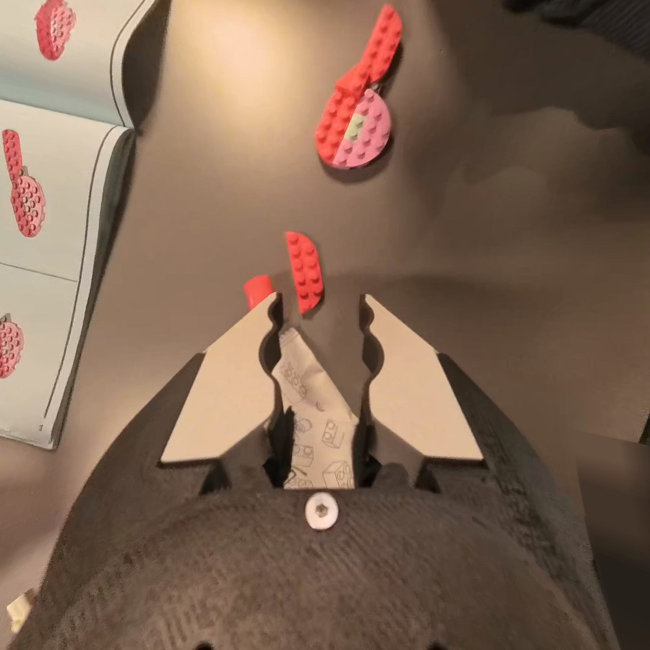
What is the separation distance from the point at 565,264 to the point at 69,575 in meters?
0.23

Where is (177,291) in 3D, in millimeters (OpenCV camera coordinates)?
(-89, -20, 164)

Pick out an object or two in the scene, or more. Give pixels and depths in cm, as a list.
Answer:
- desk (492,281): 16.1 cm
- open booklet (52,246): 16.0 cm
- loose red half-round plate (305,271): 16.0 cm

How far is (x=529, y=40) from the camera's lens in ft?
0.53

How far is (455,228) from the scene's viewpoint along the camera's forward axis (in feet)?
0.53

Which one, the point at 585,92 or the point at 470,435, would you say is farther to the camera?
the point at 585,92

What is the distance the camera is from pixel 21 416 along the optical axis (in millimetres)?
161

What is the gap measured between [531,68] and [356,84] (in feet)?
0.35

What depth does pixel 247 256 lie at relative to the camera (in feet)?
0.54

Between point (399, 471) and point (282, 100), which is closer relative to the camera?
point (399, 471)

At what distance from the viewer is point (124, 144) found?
0.537ft

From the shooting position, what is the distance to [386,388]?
81mm

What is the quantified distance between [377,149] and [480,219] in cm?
7.3

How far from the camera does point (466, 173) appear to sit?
162 millimetres

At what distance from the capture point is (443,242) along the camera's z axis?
16.2 centimetres

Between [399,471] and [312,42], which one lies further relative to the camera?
[312,42]

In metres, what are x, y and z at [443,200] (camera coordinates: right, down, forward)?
(0.071, -0.074, 0.162)

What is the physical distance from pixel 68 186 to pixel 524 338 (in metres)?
0.28
